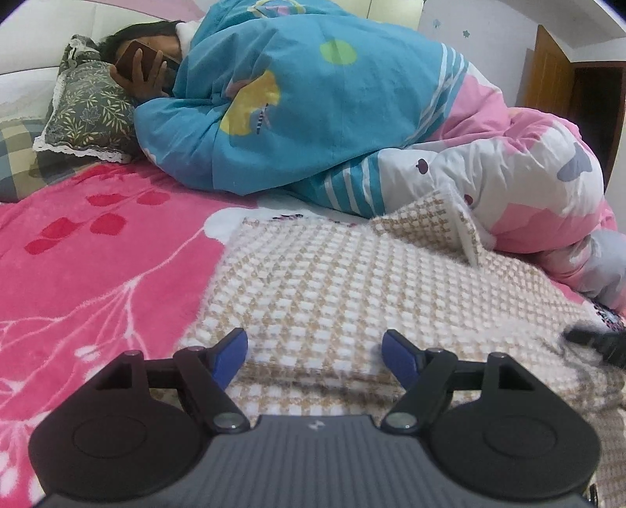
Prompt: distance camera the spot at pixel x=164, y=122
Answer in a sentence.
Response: The camera sees the spot at pixel x=164, y=122 at a depth of 13.7 inches.

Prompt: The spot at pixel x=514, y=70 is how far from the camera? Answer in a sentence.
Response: The spot at pixel x=514, y=70 sits 62.7 inches from the camera.

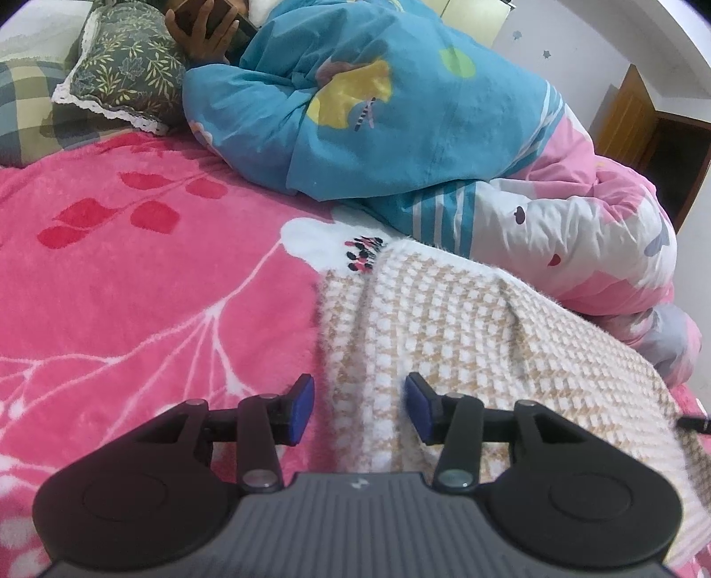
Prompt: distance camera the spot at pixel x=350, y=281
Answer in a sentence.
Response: The camera sees the spot at pixel x=350, y=281 at a depth of 9.3 inches.

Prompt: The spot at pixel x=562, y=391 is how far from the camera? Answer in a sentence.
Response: The spot at pixel x=562, y=391 sits 6.5 inches from the camera.

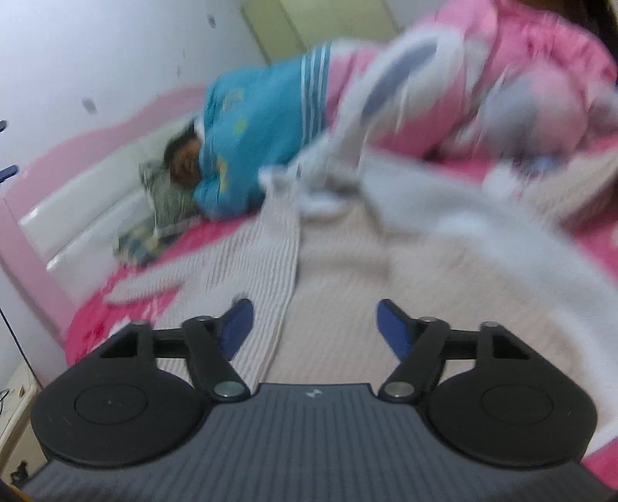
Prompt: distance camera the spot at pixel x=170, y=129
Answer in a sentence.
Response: The camera sees the spot at pixel x=170, y=129 at a depth of 48.9 inches.

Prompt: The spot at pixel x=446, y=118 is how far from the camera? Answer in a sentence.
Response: The spot at pixel x=446, y=118 sits 18.1 inches from the camera.

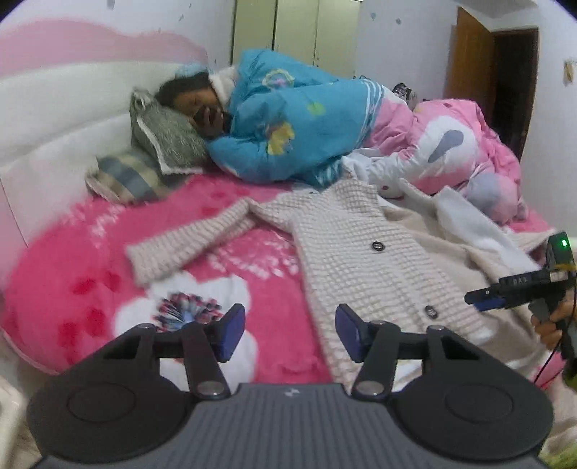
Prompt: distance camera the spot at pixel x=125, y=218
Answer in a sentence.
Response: The camera sees the spot at pixel x=125, y=218 at a depth of 21.6 inches.

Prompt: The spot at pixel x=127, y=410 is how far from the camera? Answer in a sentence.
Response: The spot at pixel x=127, y=410 sits 1.9 inches from the camera.

